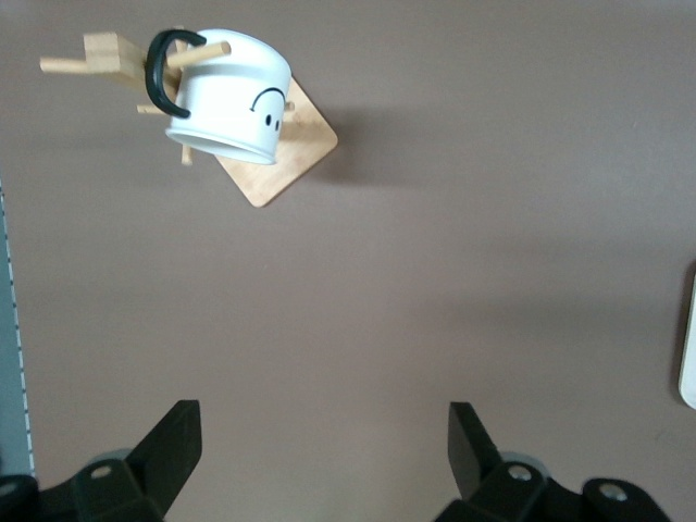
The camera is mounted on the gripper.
depth of the cup @ (234,103): 12.8in.
the surface at (102,399) depth: 28.6in.
depth of the surface at (371,172): 23.9in.
camera-to-surface at (8,181) distance: 27.2in.
depth at the surface at (491,144): 22.8in.
distance camera to the surface at (384,269): 24.6in.
distance from camera to the surface at (260,494): 27.9in.
depth of the surface at (98,347): 28.0in.
